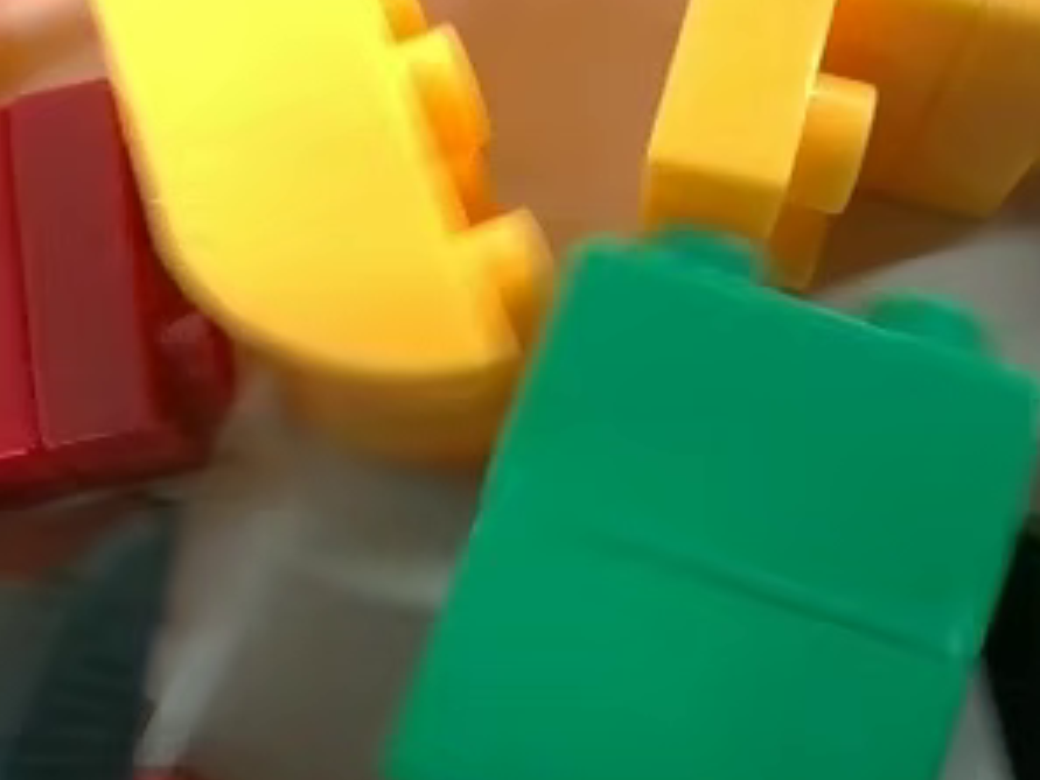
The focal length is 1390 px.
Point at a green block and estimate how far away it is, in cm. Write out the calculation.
Position in the image: (723, 582)
Edges: (484, 489), (975, 664)
Apparent size = √((975 − 484)² + (664 − 489)²) = 521 px
True size ≈ 3.1 cm
Distance = focal length × true size ÷ apparent size = 1390 × 3.1 ÷ 521 = 8.3 cm
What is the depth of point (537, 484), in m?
0.087
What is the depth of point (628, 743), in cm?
8.4
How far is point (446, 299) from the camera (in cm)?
9.5
